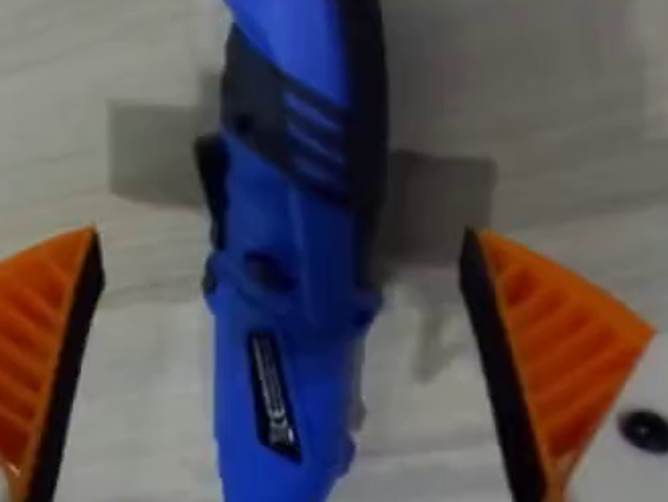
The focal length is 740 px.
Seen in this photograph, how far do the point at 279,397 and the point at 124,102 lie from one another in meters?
0.110

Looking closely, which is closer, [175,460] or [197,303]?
[197,303]

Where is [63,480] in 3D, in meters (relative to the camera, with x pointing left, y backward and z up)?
(0.115, -0.309, -0.098)

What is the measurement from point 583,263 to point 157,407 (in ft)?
0.551

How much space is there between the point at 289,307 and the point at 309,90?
6.6 cm

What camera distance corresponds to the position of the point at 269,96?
20.6cm

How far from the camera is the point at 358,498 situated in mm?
303

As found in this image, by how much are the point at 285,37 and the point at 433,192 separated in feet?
0.258

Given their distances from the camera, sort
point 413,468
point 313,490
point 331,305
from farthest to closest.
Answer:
point 413,468, point 313,490, point 331,305

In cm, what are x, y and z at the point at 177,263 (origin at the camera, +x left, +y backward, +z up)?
(5.7, -26.6, -0.4)

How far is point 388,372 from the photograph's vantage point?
27.9cm

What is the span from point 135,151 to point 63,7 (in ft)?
0.168

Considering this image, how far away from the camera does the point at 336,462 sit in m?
0.257

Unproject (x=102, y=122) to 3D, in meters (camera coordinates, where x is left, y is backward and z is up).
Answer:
(0.079, -0.247, 0.044)

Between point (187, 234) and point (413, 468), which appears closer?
point (187, 234)

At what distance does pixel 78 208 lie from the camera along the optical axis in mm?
259

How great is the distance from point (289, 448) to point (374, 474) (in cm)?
6.6

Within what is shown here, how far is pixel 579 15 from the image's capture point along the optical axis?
0.228 meters

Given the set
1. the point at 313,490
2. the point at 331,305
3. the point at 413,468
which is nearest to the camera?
the point at 331,305

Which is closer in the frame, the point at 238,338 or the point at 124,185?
the point at 238,338

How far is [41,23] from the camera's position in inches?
9.27

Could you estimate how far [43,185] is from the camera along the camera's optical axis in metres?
0.257

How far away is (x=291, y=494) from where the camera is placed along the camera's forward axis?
25.1cm
